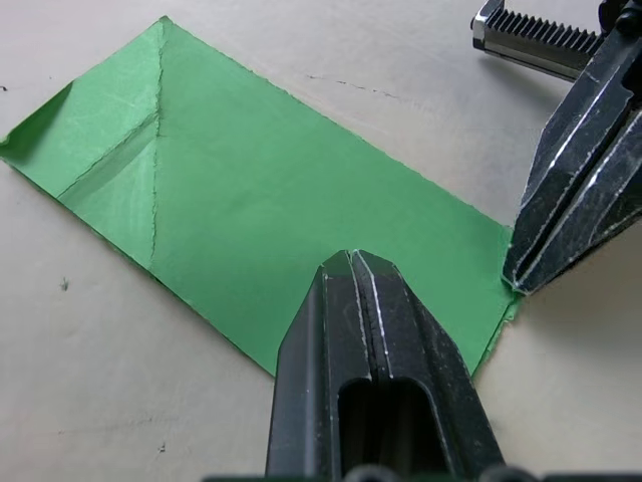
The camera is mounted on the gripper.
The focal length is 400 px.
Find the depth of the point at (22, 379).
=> 8.8 cm.
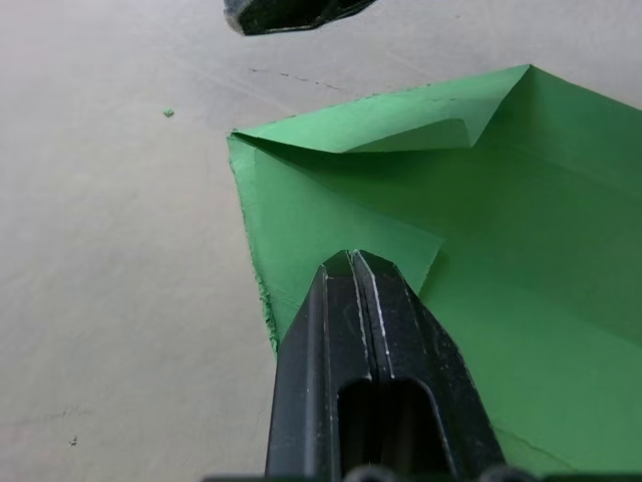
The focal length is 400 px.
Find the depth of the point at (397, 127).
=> 12.4 cm.
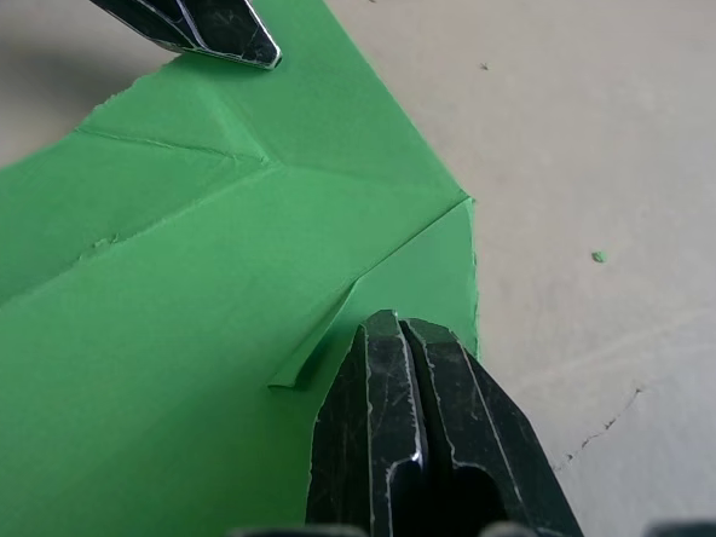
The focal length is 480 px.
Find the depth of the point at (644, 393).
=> 10.5 cm.
